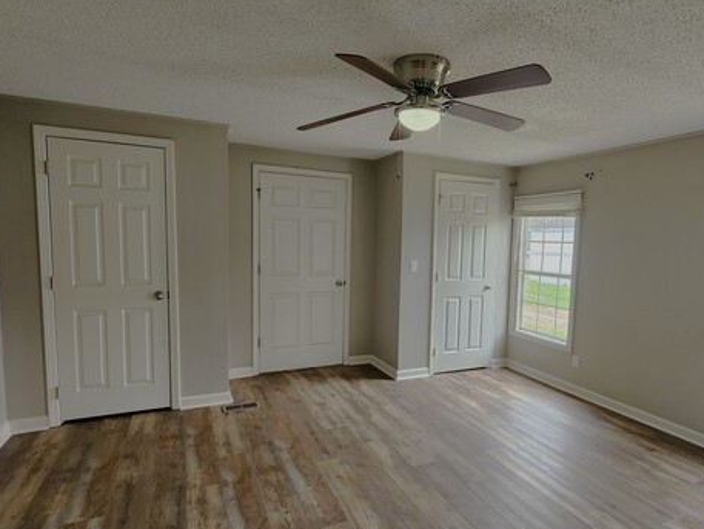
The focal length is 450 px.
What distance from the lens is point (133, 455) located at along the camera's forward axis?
117 inches

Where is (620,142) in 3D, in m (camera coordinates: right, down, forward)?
(2.21, -1.00, 3.61)

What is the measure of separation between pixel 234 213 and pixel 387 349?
2083 millimetres

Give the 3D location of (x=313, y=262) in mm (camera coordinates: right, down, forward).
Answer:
(-395, -4, 4890)

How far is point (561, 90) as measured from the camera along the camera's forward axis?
2.53 meters

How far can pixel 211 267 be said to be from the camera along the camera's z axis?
12.4 ft

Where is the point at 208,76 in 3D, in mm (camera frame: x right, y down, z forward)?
(-779, -1029, 2625)

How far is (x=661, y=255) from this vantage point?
3.44m

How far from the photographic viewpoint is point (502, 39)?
197 cm

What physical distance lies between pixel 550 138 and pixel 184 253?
10.1 ft

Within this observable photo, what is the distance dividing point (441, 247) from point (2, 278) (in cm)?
360

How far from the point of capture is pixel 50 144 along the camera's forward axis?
10.9ft

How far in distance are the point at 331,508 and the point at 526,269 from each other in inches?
137

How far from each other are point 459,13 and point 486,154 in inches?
109

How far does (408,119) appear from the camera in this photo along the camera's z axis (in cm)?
220

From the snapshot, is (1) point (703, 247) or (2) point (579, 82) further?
(1) point (703, 247)

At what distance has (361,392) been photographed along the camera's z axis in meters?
4.18

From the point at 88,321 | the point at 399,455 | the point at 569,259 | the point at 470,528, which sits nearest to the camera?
the point at 470,528

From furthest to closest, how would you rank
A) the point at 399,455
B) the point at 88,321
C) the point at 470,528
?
the point at 88,321 → the point at 399,455 → the point at 470,528

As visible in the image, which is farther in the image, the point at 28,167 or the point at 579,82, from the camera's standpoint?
the point at 28,167

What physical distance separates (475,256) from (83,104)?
3673mm

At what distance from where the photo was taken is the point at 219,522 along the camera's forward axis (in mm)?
2263
